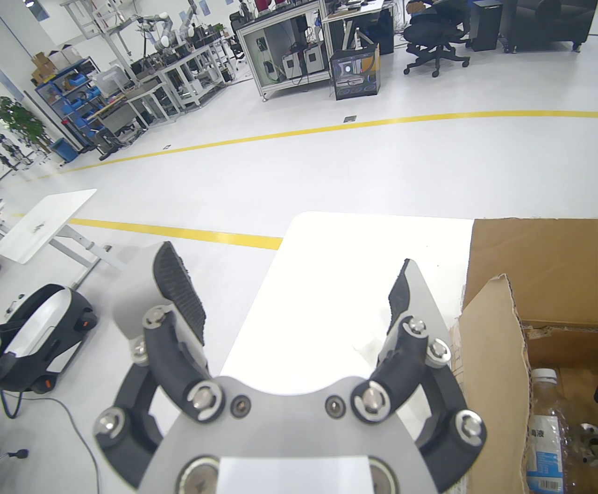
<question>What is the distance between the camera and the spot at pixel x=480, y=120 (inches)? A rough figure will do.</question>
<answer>64 inches</answer>
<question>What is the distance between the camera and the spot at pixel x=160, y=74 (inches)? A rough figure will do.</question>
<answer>147 inches</answer>
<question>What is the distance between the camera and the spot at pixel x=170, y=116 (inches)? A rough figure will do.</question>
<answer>162 inches</answer>
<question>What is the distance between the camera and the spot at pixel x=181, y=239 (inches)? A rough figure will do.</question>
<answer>71 inches</answer>
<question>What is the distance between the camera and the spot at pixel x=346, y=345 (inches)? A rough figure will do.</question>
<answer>17 inches</answer>
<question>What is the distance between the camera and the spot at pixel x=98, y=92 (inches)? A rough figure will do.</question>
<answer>174 inches</answer>
